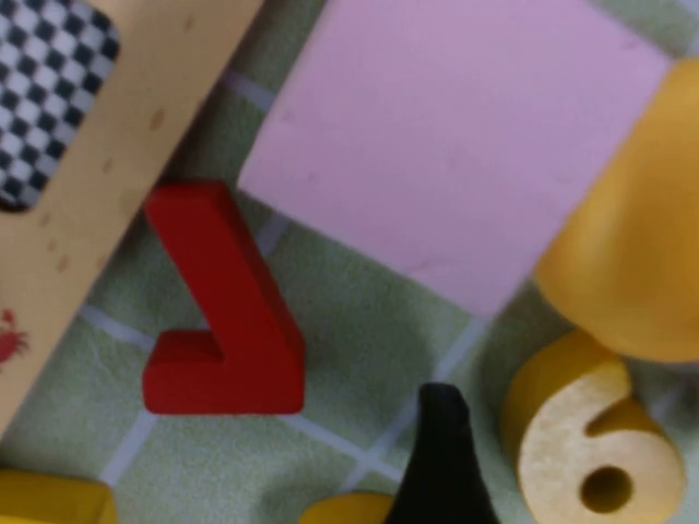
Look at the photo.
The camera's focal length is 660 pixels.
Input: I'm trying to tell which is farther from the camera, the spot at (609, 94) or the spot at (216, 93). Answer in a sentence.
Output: Ranking the spot at (609, 94) and the spot at (216, 93) by depth, the farther comes out as the spot at (216, 93).
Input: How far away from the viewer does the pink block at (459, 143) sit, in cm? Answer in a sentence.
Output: From the lens, the pink block at (459, 143) is about 7.7 cm away.
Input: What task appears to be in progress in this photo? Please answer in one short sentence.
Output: A gripper appears to be positioned among scattered toy-like pieces, possibly to pick one up, though the exact task is unclear.
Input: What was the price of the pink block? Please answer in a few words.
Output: The photo cannot tell.
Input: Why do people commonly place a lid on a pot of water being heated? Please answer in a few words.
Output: To make it boil faster.
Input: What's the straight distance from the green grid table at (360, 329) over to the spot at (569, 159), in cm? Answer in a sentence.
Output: From the green grid table at (360, 329) to the spot at (569, 159) it is 6.1 cm.
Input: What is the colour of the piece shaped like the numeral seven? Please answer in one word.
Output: Red
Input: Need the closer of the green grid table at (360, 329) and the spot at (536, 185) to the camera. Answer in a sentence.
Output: When the green grid table at (360, 329) and the spot at (536, 185) are compared by distance to the camera, the closer is the spot at (536, 185).
